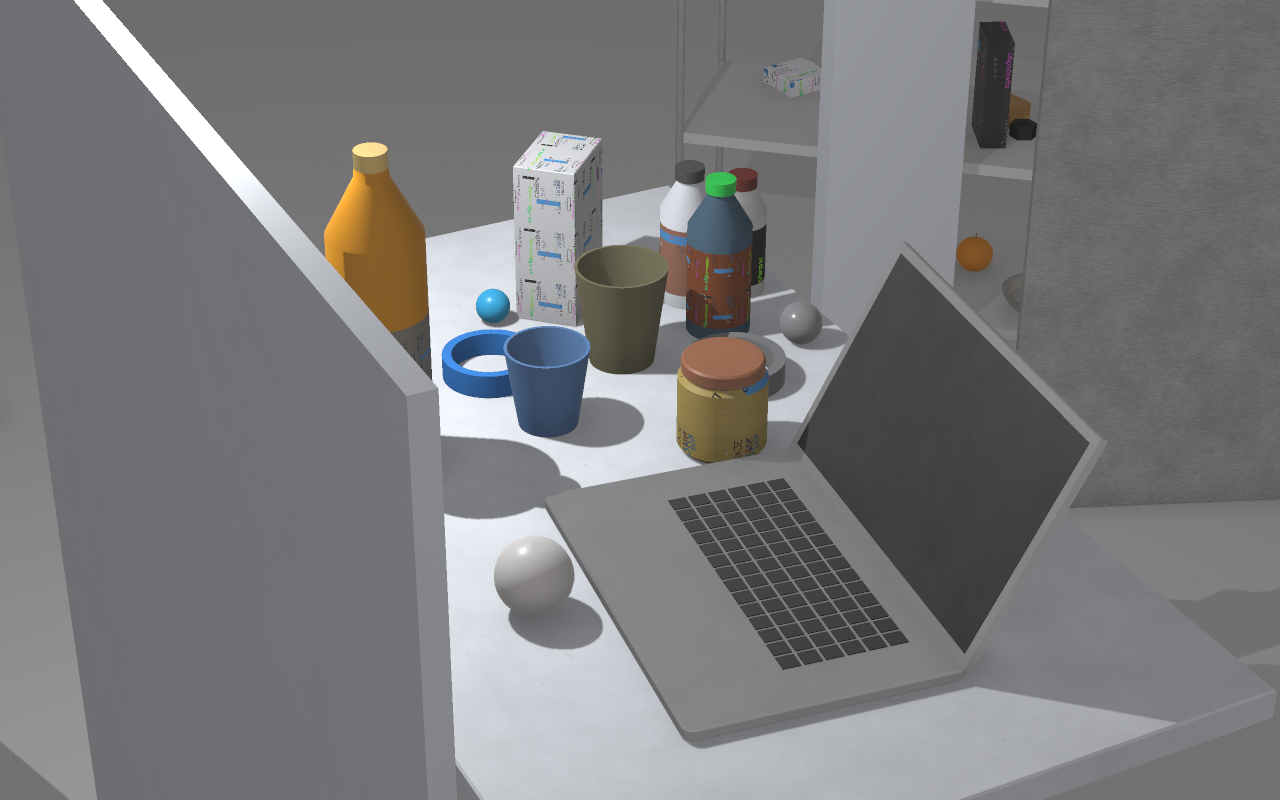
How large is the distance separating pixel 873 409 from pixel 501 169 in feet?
7.801

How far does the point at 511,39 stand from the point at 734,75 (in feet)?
3.410

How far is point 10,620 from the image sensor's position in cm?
318.9

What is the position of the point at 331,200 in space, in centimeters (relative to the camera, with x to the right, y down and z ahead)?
(-55.2, -35.7, 429.2)

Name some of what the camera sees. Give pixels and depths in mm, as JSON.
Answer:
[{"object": "ball", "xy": [801, 322], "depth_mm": 2378}]

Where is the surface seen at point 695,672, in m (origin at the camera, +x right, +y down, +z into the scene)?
(0.044, 0.218, 1.917)

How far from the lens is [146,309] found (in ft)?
6.380

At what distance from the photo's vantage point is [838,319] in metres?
3.693

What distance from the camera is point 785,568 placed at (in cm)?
204.2

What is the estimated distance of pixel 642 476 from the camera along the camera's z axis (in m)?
2.169

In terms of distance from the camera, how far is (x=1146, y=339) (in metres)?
3.298

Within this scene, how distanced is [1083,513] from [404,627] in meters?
2.077

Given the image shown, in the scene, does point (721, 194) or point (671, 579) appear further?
point (721, 194)

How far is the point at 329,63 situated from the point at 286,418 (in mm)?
3298

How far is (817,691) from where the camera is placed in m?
1.897

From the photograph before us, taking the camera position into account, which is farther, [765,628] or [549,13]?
[549,13]

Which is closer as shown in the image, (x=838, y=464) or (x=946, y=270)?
(x=838, y=464)

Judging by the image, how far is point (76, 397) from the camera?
2.306m
